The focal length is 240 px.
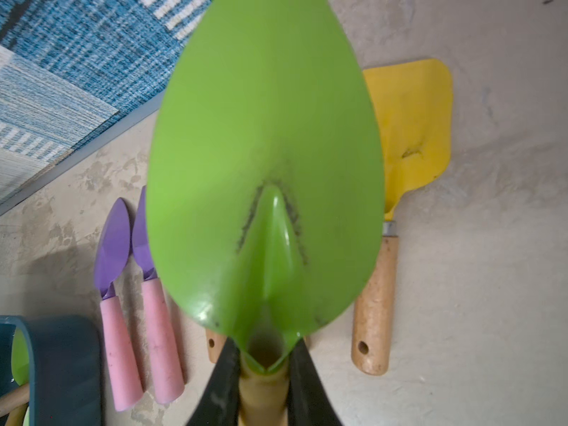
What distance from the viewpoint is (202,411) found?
0.058m

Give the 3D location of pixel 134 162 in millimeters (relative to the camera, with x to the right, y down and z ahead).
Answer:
(-188, -59, 281)

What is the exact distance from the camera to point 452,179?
0.162 metres

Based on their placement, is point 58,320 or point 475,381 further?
point 58,320

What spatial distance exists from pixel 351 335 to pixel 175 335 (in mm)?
170

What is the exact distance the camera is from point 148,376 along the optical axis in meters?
0.240

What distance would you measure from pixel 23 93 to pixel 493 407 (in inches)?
19.99

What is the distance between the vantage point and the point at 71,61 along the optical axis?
0.795ft

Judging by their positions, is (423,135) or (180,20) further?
(180,20)

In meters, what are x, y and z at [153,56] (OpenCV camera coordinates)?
(-0.152, -0.169, 0.262)

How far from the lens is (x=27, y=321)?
215 mm

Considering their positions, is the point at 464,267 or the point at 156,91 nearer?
the point at 464,267

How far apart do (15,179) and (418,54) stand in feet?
2.124

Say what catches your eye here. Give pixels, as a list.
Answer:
- darker green shovel (264, 166)

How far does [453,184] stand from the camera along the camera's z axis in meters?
0.161

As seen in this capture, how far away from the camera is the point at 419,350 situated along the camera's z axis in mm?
159

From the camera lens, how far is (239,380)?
74 millimetres

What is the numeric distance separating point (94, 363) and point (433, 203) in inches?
14.34
